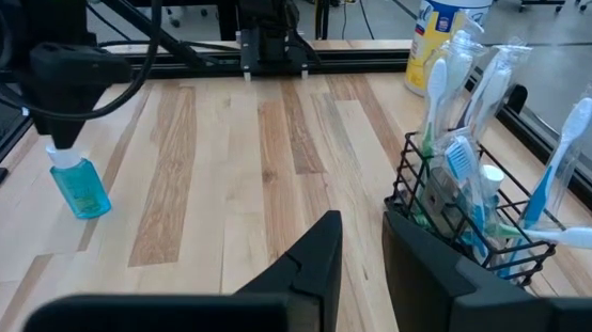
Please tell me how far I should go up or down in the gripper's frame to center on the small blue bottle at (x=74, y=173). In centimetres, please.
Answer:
down by 7.0 centimetres
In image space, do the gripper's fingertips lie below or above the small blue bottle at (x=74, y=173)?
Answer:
below
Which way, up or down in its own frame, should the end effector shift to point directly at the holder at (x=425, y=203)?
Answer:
down
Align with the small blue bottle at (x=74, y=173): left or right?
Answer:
left
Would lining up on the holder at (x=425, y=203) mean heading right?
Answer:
yep
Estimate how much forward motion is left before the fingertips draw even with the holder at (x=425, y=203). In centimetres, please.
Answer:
20.1 centimetres
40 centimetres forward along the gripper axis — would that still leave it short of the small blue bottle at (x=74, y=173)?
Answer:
nope
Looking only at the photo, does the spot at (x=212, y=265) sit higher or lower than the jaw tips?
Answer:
lower
